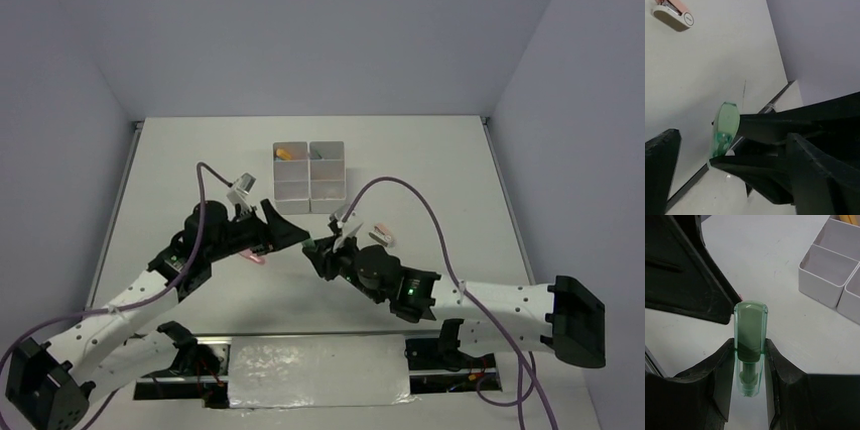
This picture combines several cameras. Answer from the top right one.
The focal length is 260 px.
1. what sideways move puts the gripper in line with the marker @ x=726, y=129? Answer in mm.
3 to the left
